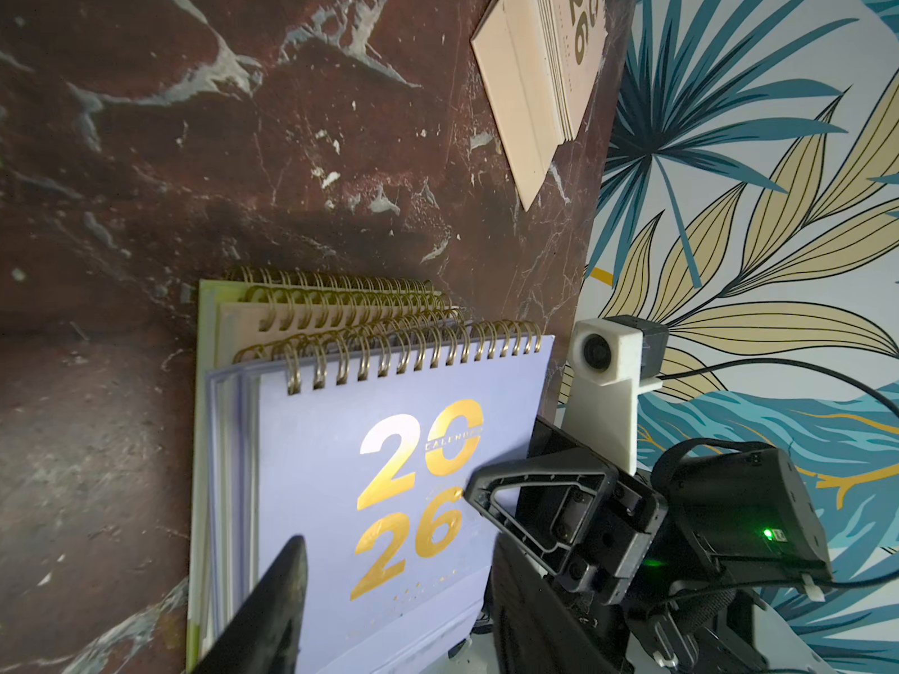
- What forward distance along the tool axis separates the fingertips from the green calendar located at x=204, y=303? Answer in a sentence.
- In the pointing direction, the distance still to close between the jaws and the green calendar located at x=204, y=303 is 68 millimeters.
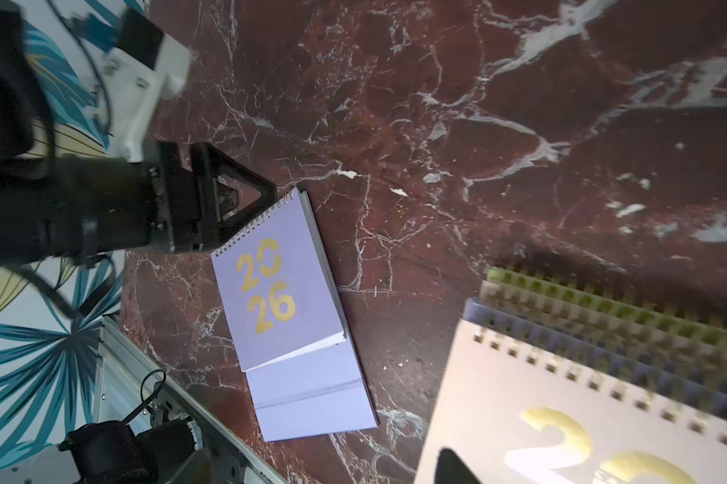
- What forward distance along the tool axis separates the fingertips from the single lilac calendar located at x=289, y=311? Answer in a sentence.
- In the pointing direction, the distance still to close between the jaws and the single lilac calendar located at x=289, y=311 is 231 millimeters.
